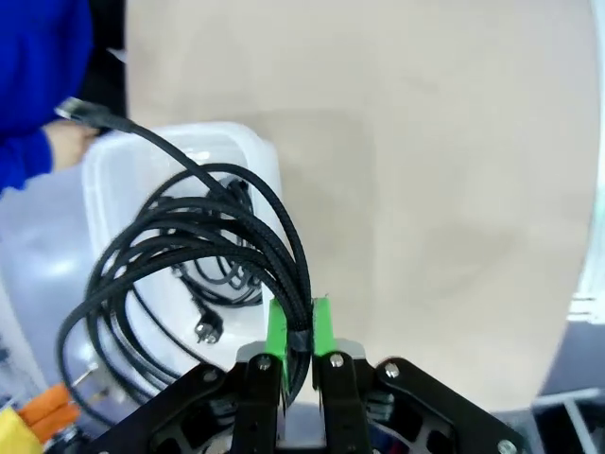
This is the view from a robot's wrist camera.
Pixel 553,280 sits 34.5 centimetres from the camera.
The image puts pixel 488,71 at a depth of 29.5 centimetres.
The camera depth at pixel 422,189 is 35.4 centimetres.
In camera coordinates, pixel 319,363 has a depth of 10.5 centimetres.
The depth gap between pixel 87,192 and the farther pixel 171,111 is 7.3 centimetres.
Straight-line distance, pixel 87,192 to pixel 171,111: 14.8 centimetres.
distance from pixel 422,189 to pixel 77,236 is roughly 194.7 centimetres
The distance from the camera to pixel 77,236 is 168.6 centimetres.
